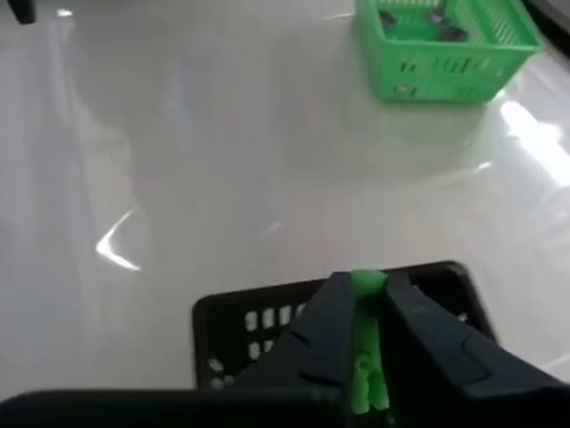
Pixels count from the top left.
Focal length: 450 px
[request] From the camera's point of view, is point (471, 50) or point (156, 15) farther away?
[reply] Point (156, 15), it's more distant.
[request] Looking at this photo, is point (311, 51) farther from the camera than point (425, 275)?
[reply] Yes
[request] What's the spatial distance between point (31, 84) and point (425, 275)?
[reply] About 0.289 meters, straight-line.
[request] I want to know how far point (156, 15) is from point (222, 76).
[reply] Best guess: 0.094 meters.
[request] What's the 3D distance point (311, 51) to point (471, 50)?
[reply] About 0.127 meters.
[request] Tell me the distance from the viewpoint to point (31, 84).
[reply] That's 0.319 meters.
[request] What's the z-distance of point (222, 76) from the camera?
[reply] It's 0.333 meters away.
